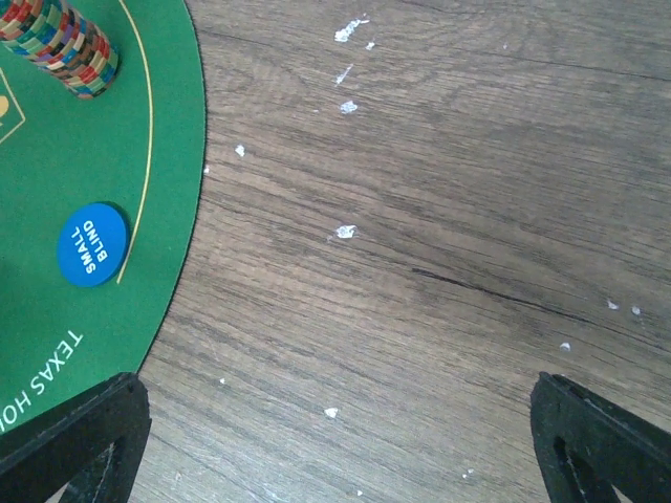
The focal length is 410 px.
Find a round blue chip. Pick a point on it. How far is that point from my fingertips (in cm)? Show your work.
Where the fingertips would meet: at (340, 399), depth ≈ 9.5 cm
Round blue chip: at (92, 243), depth ≈ 23.5 cm
Forward = object depth - fingertip depth = 23.5 - 9.5 = 14.0 cm
Right of the fingertips ≈ -14.1 cm
Down from the fingertips ≈ -3.9 cm
Straight-line distance = √(forward² + right² + down²) = √(14.0² + (-14.1)² + (-3.9)²) = 20.2 cm
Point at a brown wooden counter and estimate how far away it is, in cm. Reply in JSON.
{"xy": [419, 262], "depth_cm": 19.0}
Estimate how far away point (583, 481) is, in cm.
8.0
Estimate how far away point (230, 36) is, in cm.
24.3
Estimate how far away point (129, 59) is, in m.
0.259
